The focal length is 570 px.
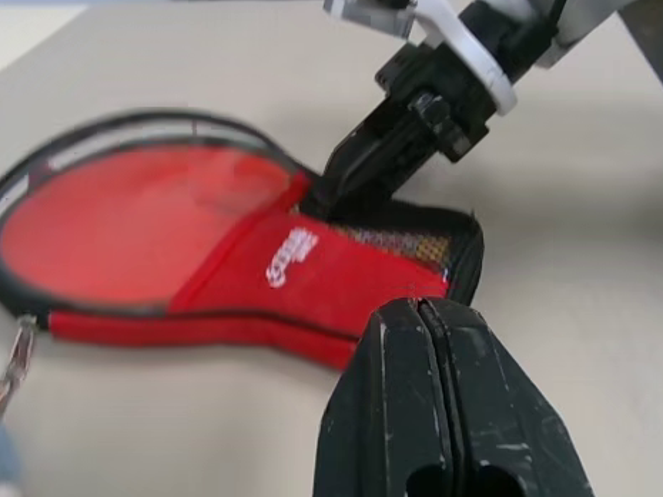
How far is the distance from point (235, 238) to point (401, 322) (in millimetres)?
225

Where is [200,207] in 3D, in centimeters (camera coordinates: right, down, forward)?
(-7.6, -2.4, 33.4)

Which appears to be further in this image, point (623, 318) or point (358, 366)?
point (623, 318)

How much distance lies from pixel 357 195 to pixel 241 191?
74mm

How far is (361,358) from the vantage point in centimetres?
7.7

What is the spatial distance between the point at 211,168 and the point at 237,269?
0.346 ft

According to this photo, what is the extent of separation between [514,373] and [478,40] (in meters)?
0.24

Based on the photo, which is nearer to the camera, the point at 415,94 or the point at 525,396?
the point at 525,396

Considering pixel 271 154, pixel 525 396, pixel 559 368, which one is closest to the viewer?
pixel 525 396

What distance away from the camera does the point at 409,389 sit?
0.07 metres

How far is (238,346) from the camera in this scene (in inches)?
10.88

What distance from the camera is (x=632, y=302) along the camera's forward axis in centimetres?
26.6

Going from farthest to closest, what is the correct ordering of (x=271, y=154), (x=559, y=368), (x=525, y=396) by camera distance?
(x=271, y=154), (x=559, y=368), (x=525, y=396)

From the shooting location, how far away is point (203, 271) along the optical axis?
28.6cm

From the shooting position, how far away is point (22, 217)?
1.115ft

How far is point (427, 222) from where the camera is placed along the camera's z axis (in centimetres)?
29.8

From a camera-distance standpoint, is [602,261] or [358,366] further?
[602,261]

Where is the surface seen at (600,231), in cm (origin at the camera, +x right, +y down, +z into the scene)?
(15.2, -1.0, 30.7)

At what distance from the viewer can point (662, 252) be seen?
0.946 ft

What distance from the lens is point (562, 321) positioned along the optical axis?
0.866 feet

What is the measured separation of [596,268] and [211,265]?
19.9cm

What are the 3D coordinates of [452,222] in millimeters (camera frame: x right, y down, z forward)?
(64, -14, 295)

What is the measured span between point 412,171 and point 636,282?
0.424 ft
